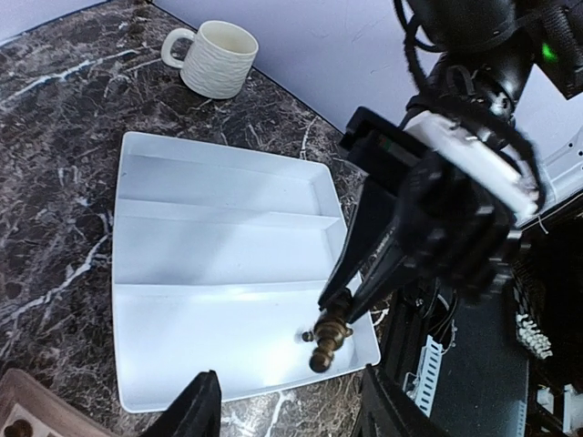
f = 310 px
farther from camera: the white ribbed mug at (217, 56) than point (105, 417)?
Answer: yep
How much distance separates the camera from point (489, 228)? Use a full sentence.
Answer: In camera coordinates, point (489, 228) has a depth of 62 mm.
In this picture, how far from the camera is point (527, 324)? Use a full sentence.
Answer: The camera depth at point (527, 324) is 527 mm.
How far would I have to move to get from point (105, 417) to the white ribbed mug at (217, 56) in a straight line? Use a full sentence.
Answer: The 3D distance between point (105, 417) and the white ribbed mug at (217, 56) comes to 427 mm.
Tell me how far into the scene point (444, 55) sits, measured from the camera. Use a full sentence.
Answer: The picture puts point (444, 55) at a depth of 143 mm.
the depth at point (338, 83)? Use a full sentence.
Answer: The camera is separated from point (338, 83) by 561 mm.
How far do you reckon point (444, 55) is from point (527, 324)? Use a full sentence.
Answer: The actual distance between point (444, 55) and point (527, 324) is close to 683 mm.
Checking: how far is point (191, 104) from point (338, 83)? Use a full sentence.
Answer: Between point (191, 104) and point (338, 83), the distance is 298 mm.
